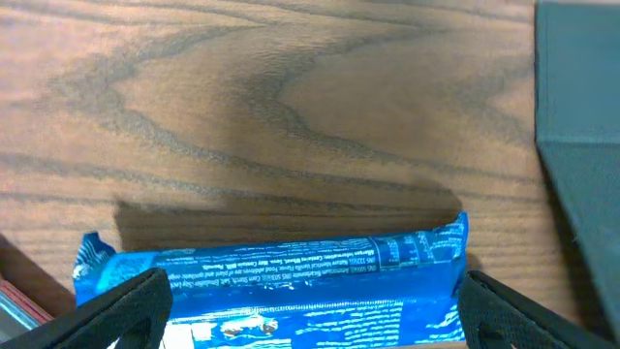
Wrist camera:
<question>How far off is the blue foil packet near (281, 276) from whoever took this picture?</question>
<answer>Its depth is about 4.7 inches.</answer>
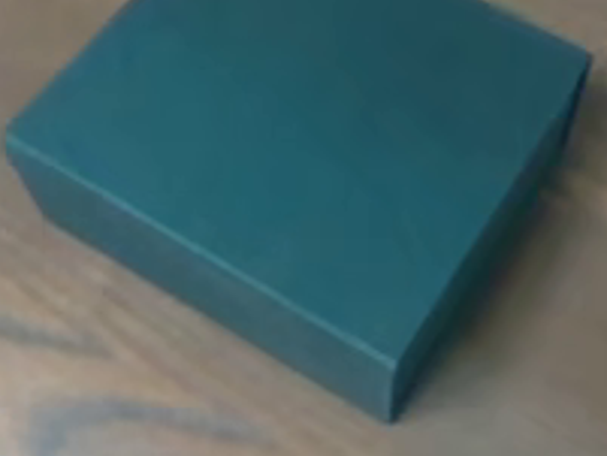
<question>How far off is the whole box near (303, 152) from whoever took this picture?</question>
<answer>Its depth is about 17.0 inches.</answer>
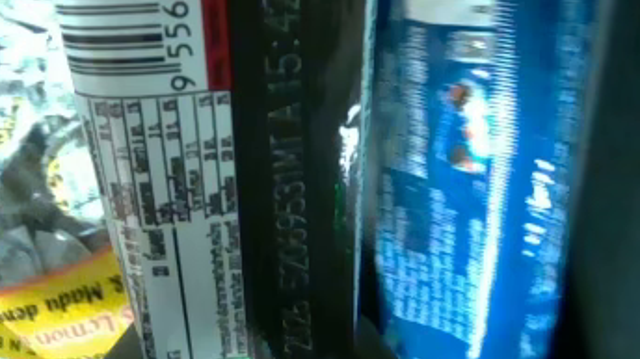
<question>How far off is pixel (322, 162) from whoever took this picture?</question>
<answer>Its depth is about 2.5 inches.</answer>
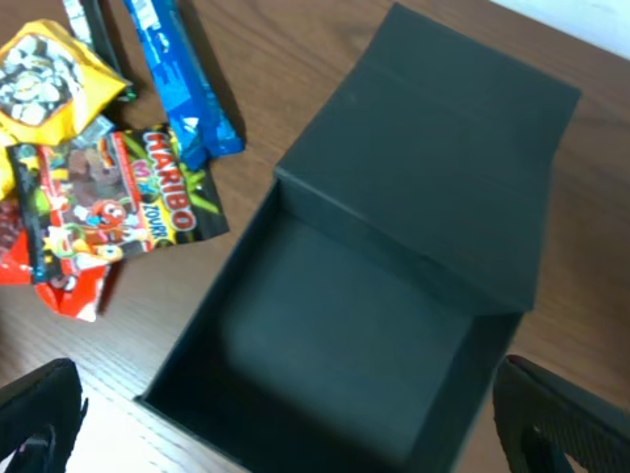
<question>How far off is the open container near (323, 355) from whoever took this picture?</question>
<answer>Its depth is about 14.1 inches.</answer>
